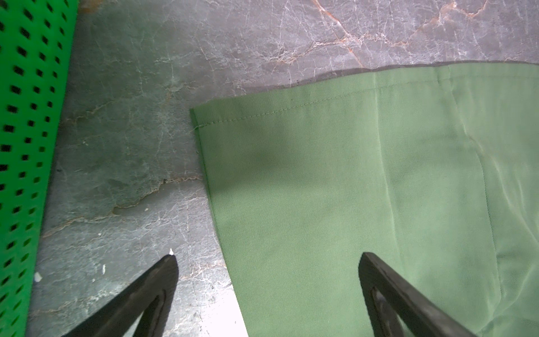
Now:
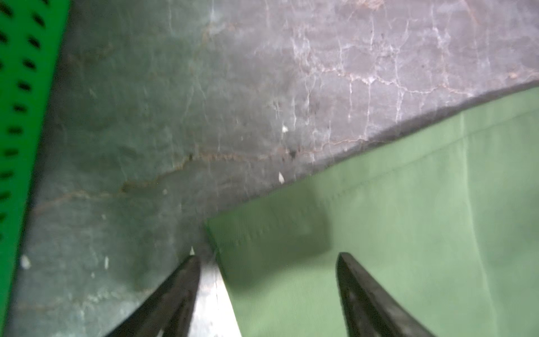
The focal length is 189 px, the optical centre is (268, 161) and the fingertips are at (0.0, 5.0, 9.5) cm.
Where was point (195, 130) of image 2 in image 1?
[166, 161]
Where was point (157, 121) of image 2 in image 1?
[136, 158]
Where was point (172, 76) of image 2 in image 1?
[145, 125]
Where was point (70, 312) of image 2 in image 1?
[77, 312]
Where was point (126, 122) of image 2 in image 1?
[113, 161]
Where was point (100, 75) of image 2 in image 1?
[90, 130]
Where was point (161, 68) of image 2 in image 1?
[137, 120]
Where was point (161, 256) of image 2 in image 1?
[147, 257]
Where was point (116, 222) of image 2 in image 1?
[110, 236]
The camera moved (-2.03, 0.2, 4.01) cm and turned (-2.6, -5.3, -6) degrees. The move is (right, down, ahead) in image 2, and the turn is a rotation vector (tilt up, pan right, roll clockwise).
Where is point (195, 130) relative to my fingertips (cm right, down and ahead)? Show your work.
In image 1: (166, 161)
Lens distortion: small, but non-square pixels can throw off triangulation
Estimated depth ≈ 9.3 cm
Right of the camera = (x − centre x) × depth / focal length = (195 − 268) × 9.3 / 189 = -3.6 cm
Down from the camera = (y − centre y) × depth / focal length = (130 − 161) × 9.3 / 189 = -1.5 cm
Offset = (right, down, depth) − fingertips = (-3.6, -1.5, 9.3) − (0.0, 5.0, 9.5) = (-3.6, -6.5, -0.2) cm
Between the fingers? no
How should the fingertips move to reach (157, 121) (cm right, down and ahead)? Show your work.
In image 1: (136, 158)
Lens distortion: small, but non-square pixels can throw off triangulation
Estimated depth ≈ 9.0 cm
Right of the camera = (x − centre x) × depth / focal length = (157 − 268) × 9.0 / 189 = -5.3 cm
Down from the camera = (y − centre y) × depth / focal length = (121 − 161) × 9.0 / 189 = -1.9 cm
Offset = (right, down, depth) − fingertips = (-5.3, -1.9, 9.0) − (0.0, 5.0, 9.5) = (-5.3, -6.9, -0.5) cm
Between the fingers? no
